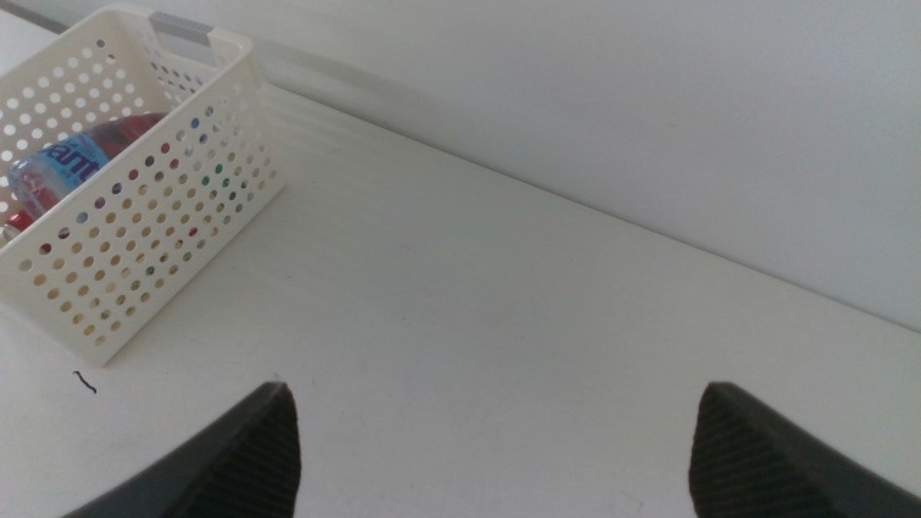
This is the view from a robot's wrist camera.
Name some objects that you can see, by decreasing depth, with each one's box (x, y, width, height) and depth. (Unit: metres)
1. plastic soda bottle: [7, 114, 158, 106], 0.499 m
2. white perforated plastic basket: [0, 6, 282, 358], 0.459 m

